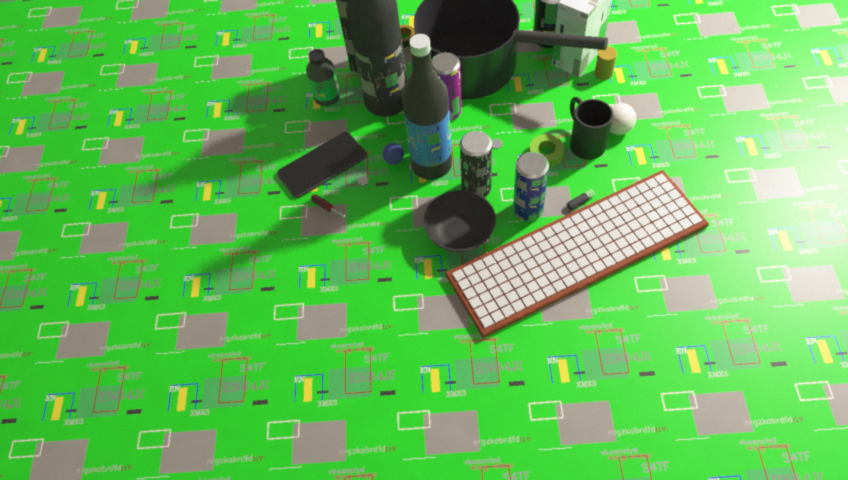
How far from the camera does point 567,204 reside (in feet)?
4.255

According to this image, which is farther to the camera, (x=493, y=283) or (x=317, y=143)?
(x=317, y=143)

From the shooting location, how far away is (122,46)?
5.227ft

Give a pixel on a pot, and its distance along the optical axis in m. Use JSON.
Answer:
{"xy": [484, 35], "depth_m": 1.532}

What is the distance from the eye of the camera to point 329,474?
3.580 feet

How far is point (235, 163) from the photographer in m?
1.406

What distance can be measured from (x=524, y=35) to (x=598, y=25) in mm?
152

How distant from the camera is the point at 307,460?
110.4 centimetres

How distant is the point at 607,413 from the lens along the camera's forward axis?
1110 mm

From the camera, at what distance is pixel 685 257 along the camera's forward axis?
4.060 ft

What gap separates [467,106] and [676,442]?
0.716m

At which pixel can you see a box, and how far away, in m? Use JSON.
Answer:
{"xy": [579, 24], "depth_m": 1.356}

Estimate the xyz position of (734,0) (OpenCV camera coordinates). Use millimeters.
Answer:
(641, -495, 1541)

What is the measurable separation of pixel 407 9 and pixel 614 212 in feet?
2.153

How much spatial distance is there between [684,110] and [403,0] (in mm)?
634

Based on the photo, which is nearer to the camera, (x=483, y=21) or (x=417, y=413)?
(x=417, y=413)

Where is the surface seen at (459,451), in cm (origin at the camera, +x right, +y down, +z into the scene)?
(5.2, 31.1, 109.6)

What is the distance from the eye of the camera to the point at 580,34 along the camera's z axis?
4.504ft
